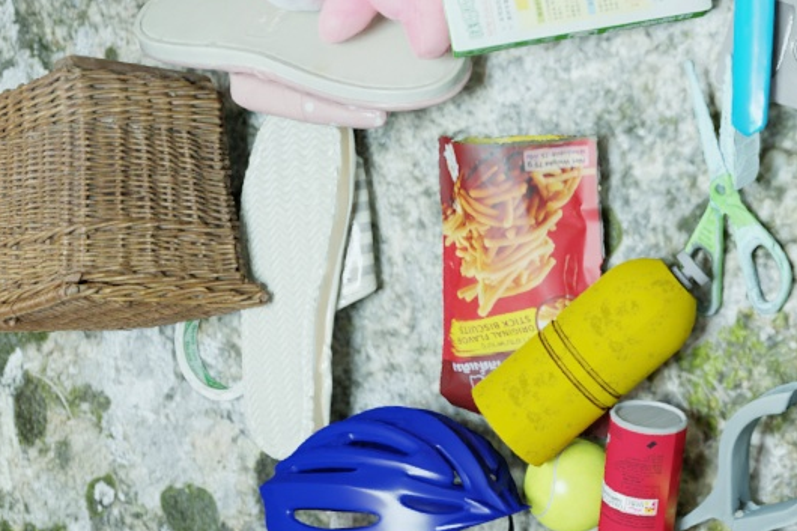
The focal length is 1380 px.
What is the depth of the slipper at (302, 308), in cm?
104.4
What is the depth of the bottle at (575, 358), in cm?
89.8
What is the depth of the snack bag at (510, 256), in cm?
96.5
